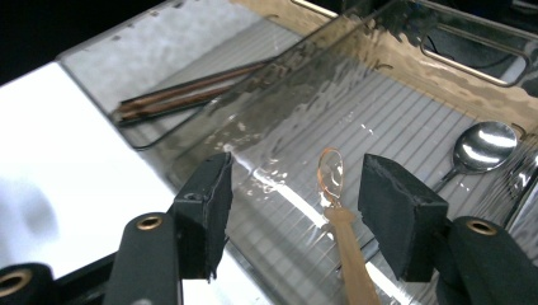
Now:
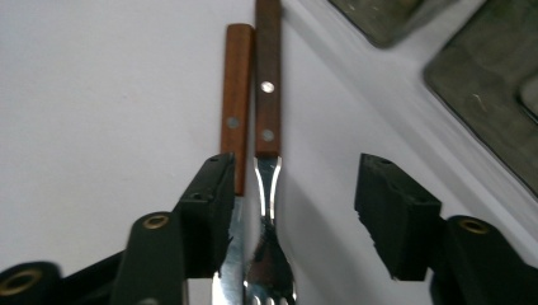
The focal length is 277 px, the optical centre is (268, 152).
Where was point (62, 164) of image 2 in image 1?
out of view
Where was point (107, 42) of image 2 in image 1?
out of view
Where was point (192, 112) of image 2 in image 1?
out of view
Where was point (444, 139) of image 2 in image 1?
out of view
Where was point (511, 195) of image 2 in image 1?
out of view
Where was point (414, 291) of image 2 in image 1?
out of view
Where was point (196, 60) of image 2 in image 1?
out of view
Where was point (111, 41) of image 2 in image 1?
out of view
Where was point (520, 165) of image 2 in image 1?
out of view
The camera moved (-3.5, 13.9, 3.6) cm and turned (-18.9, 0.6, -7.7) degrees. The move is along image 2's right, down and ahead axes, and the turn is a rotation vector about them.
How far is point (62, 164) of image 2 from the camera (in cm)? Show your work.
Same point in image 1: out of view, so can't triangulate
Estimated depth: about 14.7 cm
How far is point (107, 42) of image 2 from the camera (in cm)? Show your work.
Same point in image 1: out of view, so can't triangulate
Estimated depth: about 16.7 cm
